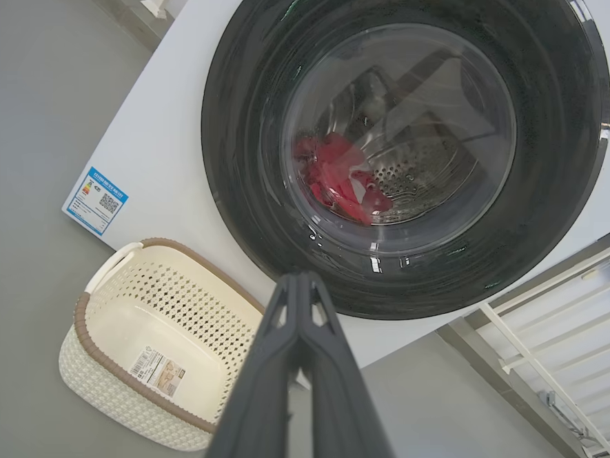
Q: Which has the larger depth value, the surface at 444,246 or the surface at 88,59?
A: the surface at 88,59
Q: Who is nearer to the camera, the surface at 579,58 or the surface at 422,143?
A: the surface at 579,58
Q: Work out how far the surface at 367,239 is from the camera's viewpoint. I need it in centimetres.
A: 51.1 cm
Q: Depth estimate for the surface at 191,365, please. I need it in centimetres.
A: 54.8 cm
